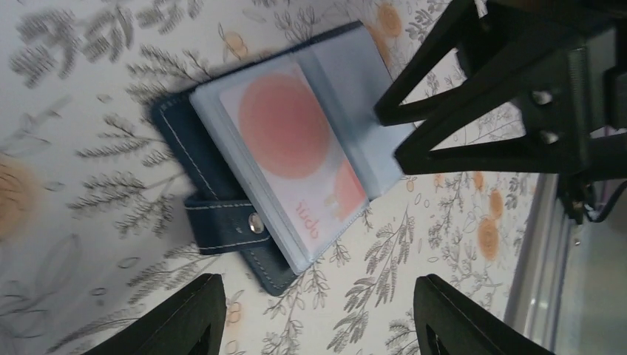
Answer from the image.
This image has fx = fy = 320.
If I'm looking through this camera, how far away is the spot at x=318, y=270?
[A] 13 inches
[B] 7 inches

[B]

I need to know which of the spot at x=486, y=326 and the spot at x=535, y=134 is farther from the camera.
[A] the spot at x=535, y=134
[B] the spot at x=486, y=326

[A]

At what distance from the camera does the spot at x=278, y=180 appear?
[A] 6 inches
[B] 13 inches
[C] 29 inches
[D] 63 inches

[A]

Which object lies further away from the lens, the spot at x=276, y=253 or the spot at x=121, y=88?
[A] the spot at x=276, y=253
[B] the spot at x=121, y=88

[A]

